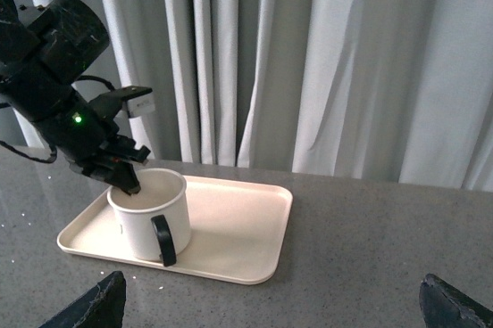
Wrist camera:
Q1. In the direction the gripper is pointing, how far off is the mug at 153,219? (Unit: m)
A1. 0.268m.

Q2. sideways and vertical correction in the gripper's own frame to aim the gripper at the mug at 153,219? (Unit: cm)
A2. Left 11.3cm, then down 15.0cm.

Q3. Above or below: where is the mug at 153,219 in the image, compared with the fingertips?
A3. Above.

